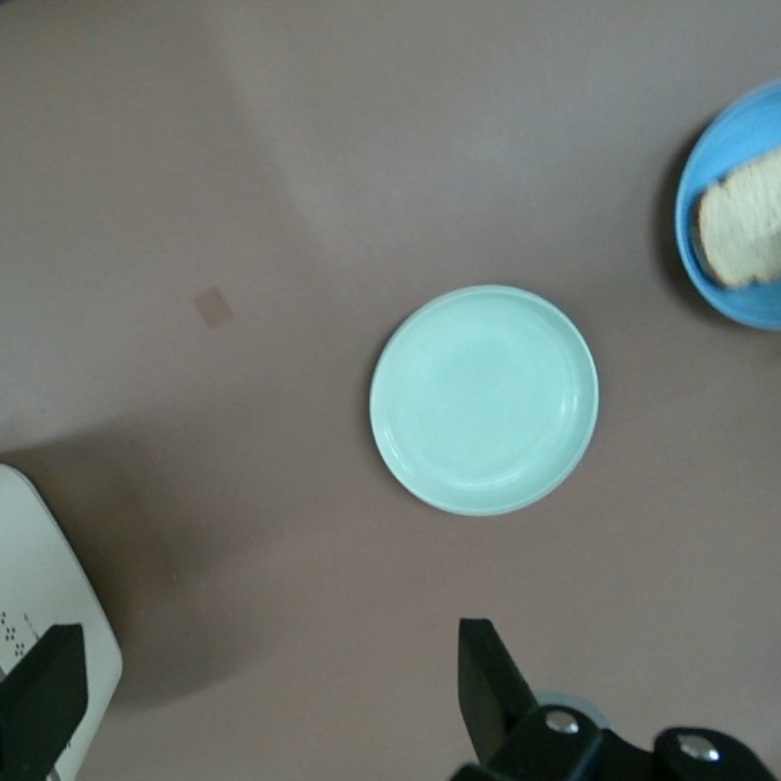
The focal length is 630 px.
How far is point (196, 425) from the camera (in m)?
0.560
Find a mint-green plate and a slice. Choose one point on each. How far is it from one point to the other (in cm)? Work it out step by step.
Mint-green plate: at (485, 389), depth: about 55.5 cm
Slice: at (763, 218), depth: about 52.4 cm
Offset in the image plane: about 26.8 cm
Depth offset = 55.5 - 52.4 = 3.1 cm
Distance = sqrt(offset in the image plane^2 + depth offset^2) = sqrt(26.8^2 + 3.1^2) = 27.0 cm
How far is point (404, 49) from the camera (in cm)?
50.9
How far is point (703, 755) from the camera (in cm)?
9.3
